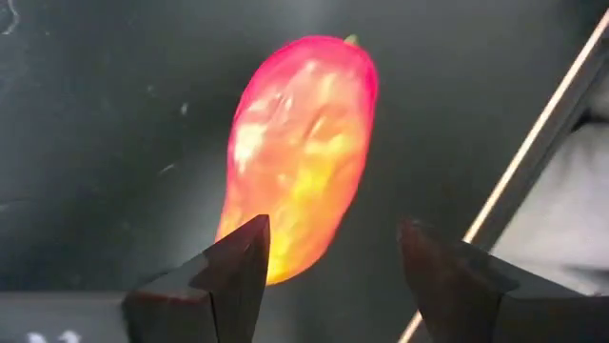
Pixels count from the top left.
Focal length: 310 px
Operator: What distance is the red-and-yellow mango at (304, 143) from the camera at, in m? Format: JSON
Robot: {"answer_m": 0.096}
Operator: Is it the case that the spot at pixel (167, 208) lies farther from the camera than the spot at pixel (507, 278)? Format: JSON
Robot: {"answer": true}
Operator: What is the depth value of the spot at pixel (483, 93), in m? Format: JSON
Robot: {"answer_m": 0.159}
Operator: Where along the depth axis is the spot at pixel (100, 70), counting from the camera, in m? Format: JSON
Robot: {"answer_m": 0.122}
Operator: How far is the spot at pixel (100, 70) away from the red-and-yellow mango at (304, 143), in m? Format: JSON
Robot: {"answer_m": 0.092}
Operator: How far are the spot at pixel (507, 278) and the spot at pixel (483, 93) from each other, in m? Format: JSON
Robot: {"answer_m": 0.126}
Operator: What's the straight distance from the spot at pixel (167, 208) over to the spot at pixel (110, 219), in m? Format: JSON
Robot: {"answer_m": 0.025}
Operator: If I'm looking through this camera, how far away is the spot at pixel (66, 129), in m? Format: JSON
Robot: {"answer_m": 0.125}
